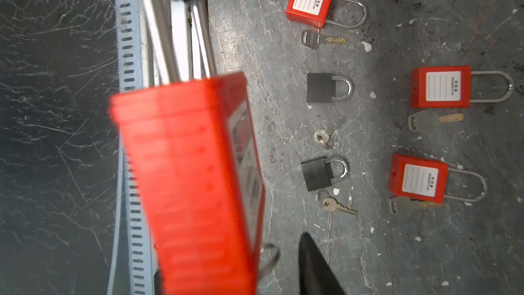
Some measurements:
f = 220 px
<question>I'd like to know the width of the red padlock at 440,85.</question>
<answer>about 3.8 centimetres</answer>
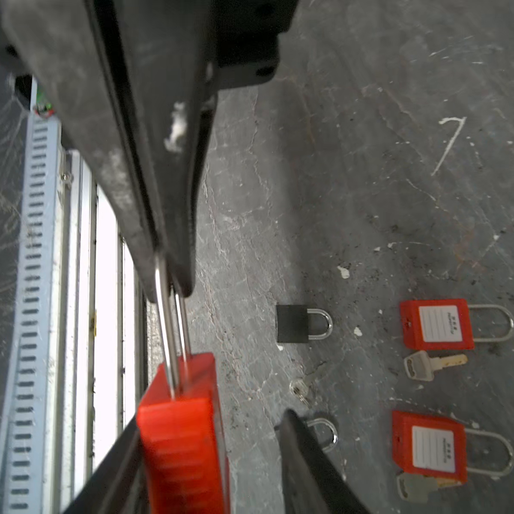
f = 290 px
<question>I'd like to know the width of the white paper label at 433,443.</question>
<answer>about 3.1 centimetres</answer>
